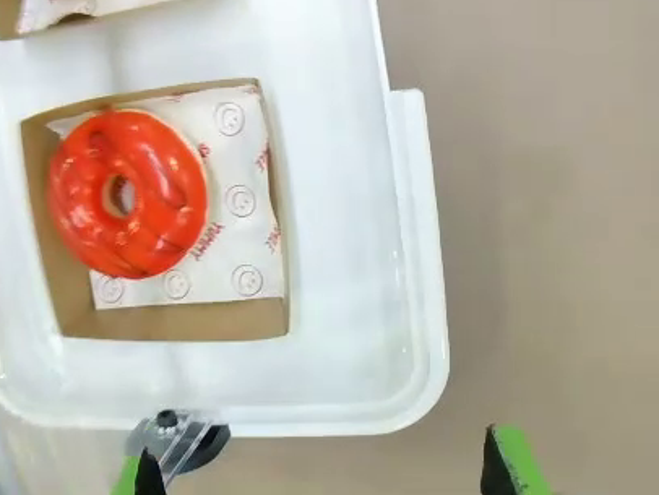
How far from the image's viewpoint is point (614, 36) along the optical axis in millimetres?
270

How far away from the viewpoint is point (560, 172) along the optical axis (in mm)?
292

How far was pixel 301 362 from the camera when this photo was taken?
32.2 cm

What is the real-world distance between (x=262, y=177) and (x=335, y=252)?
54mm

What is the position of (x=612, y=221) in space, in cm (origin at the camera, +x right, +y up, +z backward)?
(15.4, 1.6, -29.5)

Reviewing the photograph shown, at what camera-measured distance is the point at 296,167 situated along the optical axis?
0.300 m

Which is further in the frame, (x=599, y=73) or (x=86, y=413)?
(x=86, y=413)

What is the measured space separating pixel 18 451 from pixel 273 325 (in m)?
0.258

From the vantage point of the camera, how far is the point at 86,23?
0.963 feet

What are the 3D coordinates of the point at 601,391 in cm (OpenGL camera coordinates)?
(16.4, -8.3, -32.0)

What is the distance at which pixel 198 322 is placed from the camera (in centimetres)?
31.6

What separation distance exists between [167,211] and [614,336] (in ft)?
0.838

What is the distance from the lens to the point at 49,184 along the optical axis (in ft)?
0.974

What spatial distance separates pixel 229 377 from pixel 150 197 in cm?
11.4

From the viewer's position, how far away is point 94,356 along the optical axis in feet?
1.134

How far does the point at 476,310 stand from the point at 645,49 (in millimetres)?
171

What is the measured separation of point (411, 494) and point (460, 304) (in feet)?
0.441

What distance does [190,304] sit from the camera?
0.327 m

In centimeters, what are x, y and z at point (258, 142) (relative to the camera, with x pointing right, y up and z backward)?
(-3.6, 5.4, -29.8)

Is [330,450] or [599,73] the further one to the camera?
[330,450]
